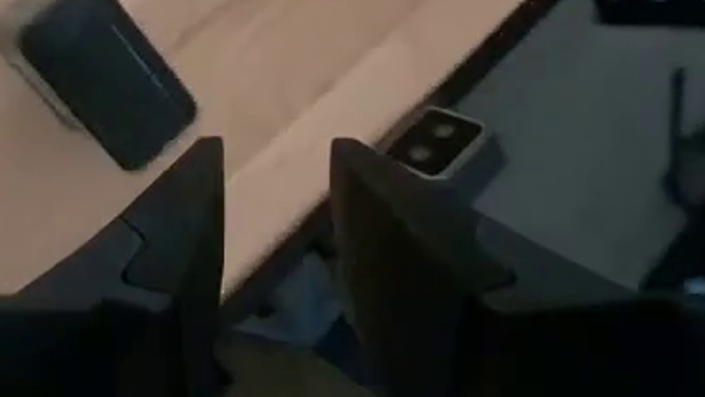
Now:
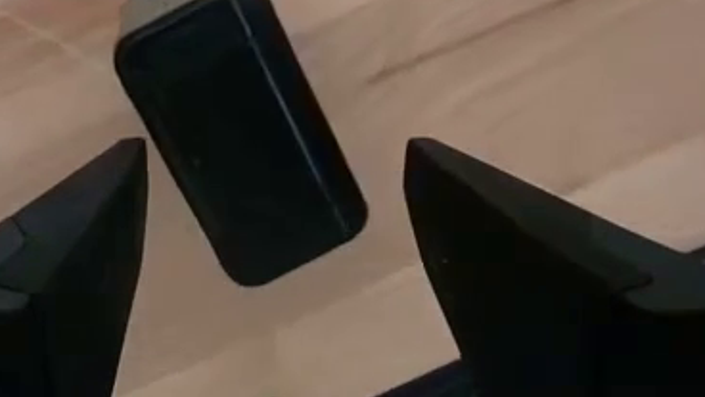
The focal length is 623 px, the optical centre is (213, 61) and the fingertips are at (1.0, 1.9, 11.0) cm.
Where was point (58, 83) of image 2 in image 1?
out of view
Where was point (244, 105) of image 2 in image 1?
[110, 57]
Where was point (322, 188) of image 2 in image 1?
[171, 102]
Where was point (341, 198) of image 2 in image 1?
[182, 104]
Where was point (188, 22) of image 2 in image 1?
[60, 11]
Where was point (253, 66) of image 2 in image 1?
[110, 33]
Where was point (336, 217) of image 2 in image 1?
[181, 116]
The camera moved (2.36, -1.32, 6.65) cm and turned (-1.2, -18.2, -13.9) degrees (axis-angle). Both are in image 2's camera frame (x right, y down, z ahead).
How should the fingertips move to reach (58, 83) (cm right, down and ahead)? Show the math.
Match in image 1: out of view, so can't triangulate
Depth ≈ 19.1 cm
Right of the camera = (x - centre x) · depth / focal length = (58 - 213) · 19.1 / 623 = -4.8 cm
Down from the camera = (y - centre y) · depth / focal length = (83 - 61) · 19.1 / 623 = 0.7 cm
From the fingertips = (right, down, depth) - fingertips = (-4.8, 0.7, 19.1) - (1.0, 1.9, 11.0) = (-5.8, -1.2, 8.1) cm
Would the fingertips close on that exact spot? no
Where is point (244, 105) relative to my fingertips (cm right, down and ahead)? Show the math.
Match in image 1: (110, 57)
Lens distortion: small
Corrected for the turn = (110, 57) rotated by (1.2, 18.2, 13.9) degrees = (313, 43)
Parallax in x = 313 - 244 = 69 px
Pixels from centre = 313 - 213 = 100 px
Depth = (focal length · move right - pixels from centre · move ahead) / parallax = (623 · 2.36 - 100 · 6.65) / 69 = (1470.28 - 665) / 69 = 805.28 / 69 = 11.7 cm
Right of the camera = (x - centre x) · depth / focal length = (244 - 213) · 11.7 / 623 = 0.6 cm
Down from the camera = (y - centre y) · depth / focal length = (105 - 61) · 11.7 / 623 = 0.8 cm
From the fingertips = (right, down, depth) - fingertips = (0.6, 0.8, 11.7) - (1.0, 1.9, 11.0) = (-0.4, -1.1, 0.7) cm
Would the fingertips close on that exact spot? maybe
